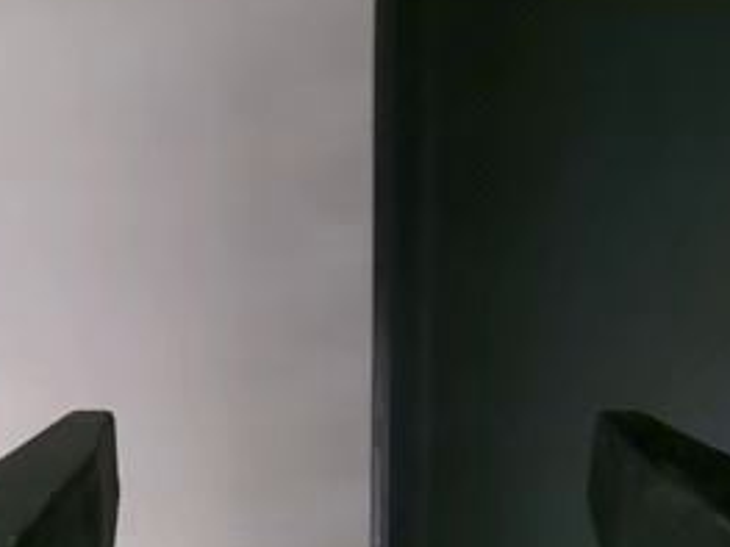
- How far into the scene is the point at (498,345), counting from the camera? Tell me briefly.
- Estimated at 200mm.
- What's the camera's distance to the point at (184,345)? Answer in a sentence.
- It's about 204mm away.
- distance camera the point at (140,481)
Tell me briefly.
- Looks like 206mm.
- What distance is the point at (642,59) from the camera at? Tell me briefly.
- Estimated at 194mm.
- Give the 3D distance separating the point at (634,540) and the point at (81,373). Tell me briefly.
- ~133mm
